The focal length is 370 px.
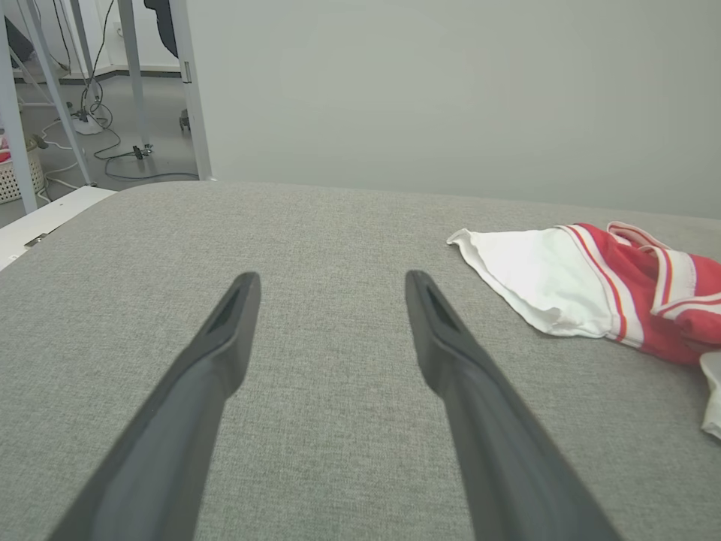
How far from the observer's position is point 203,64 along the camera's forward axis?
570mm

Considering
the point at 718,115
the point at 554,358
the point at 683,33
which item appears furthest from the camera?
the point at 718,115

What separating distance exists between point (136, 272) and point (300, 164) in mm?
444

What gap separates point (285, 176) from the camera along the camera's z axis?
0.686 metres

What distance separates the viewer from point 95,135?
59.33 inches

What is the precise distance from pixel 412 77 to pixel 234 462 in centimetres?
57.6

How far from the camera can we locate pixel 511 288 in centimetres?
29.0

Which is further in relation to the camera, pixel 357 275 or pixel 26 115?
pixel 26 115

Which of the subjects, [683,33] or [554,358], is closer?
[554,358]

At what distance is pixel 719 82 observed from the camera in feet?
1.807

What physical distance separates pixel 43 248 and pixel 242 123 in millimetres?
408

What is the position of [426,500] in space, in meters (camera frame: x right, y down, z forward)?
(0.031, 0.107, 0.176)

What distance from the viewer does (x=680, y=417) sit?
221mm

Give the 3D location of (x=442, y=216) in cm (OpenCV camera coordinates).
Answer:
(8.4, -5.7, 38.9)

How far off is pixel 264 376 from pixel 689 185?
2.532 feet

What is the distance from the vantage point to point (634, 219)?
1.428 feet

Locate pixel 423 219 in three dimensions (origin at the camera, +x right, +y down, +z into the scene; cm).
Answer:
(6.3, -5.2, 37.9)

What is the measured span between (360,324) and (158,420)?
19.6cm

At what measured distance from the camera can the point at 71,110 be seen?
164.6 centimetres

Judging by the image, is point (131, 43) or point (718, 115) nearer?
point (718, 115)

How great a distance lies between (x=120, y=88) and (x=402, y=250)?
2711 millimetres

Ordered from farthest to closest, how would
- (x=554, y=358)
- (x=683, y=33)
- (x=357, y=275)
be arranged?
1. (x=683, y=33)
2. (x=357, y=275)
3. (x=554, y=358)

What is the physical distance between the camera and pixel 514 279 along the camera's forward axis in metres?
0.297
